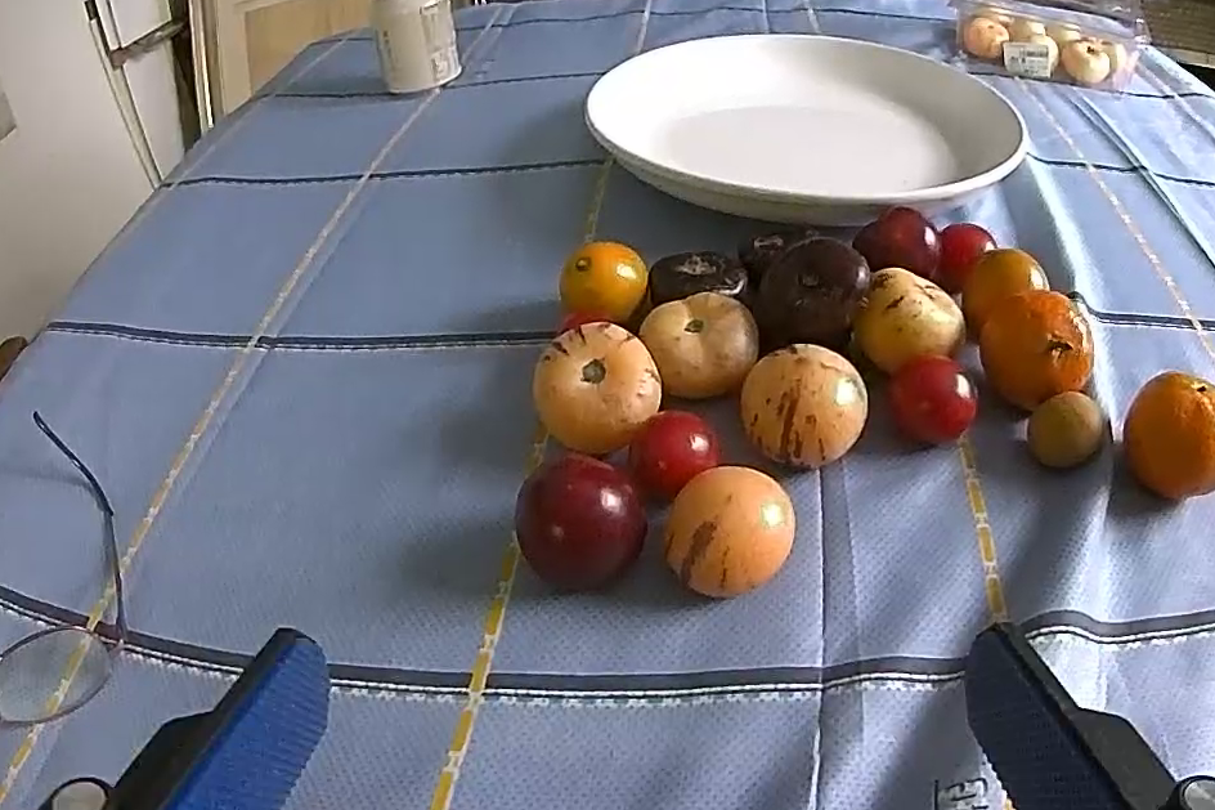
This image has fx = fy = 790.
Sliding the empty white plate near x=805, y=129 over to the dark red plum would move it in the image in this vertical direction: down.
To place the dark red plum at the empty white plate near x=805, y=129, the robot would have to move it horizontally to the right in the image.
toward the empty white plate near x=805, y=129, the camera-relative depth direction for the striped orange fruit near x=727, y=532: farther
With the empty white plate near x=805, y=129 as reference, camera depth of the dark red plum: closer.
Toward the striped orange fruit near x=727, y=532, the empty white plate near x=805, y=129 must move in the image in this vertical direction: down.
